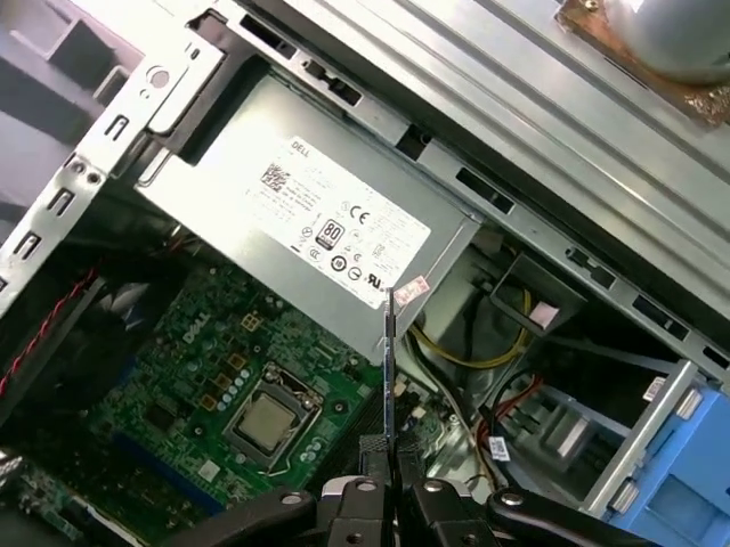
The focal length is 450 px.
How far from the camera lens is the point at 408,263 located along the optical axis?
197mm

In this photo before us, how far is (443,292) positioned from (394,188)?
16.6 cm

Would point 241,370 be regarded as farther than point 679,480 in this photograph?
Yes

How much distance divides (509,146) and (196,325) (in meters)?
0.280

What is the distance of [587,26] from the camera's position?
14.06 inches

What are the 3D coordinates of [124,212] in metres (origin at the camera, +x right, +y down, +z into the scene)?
(-0.116, -0.032, 0.219)

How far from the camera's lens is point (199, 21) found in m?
0.189

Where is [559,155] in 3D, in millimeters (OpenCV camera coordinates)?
(157, -98, 360)

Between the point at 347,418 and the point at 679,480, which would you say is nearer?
the point at 679,480

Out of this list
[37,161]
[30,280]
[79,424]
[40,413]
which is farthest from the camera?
[37,161]

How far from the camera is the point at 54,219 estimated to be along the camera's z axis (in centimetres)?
18.2

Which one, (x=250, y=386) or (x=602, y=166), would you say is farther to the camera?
(x=602, y=166)

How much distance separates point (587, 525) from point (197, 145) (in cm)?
19.1

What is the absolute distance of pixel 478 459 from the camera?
0.345m

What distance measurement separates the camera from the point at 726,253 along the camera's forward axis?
0.359m

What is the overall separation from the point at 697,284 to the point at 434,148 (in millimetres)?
297

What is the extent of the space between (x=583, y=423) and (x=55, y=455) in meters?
0.363

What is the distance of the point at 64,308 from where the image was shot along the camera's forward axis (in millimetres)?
193

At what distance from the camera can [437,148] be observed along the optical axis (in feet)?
0.619

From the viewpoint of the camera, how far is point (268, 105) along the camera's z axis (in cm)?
19.8

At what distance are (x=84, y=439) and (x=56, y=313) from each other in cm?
15.7

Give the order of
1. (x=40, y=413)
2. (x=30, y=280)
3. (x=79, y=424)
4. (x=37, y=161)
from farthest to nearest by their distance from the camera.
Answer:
1. (x=37, y=161)
2. (x=79, y=424)
3. (x=40, y=413)
4. (x=30, y=280)

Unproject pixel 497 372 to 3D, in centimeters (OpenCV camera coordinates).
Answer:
(10.4, 7.3, 34.9)
